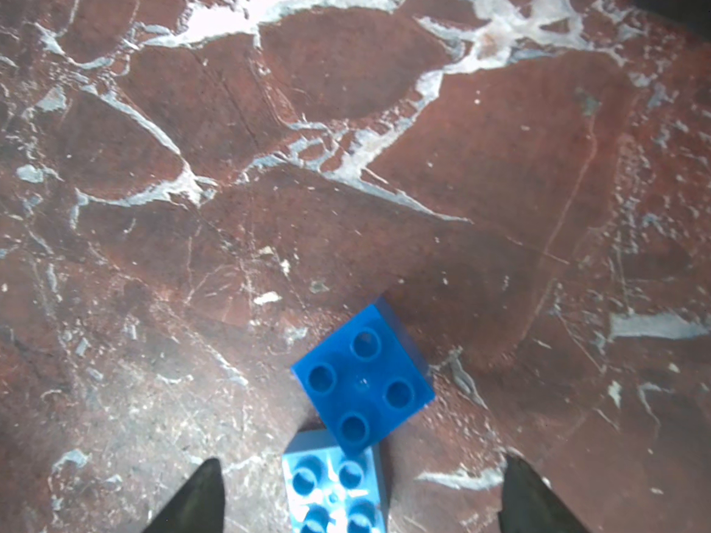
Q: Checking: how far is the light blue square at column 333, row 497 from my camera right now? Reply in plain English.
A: The light blue square at column 333, row 497 appears at a camera distance of 14.5 cm.
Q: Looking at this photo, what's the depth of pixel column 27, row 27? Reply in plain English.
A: Measured from the camera, pixel column 27, row 27 is 18.1 cm away.
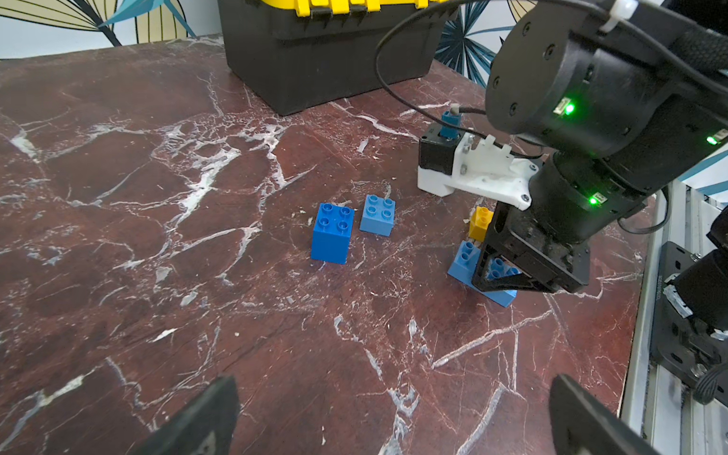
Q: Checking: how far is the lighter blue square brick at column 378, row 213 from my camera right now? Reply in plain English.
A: The lighter blue square brick at column 378, row 213 appears at a camera distance of 32.7 cm.
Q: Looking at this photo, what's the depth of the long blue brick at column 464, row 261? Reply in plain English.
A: Measured from the camera, the long blue brick at column 464, row 261 is 31.1 cm away.
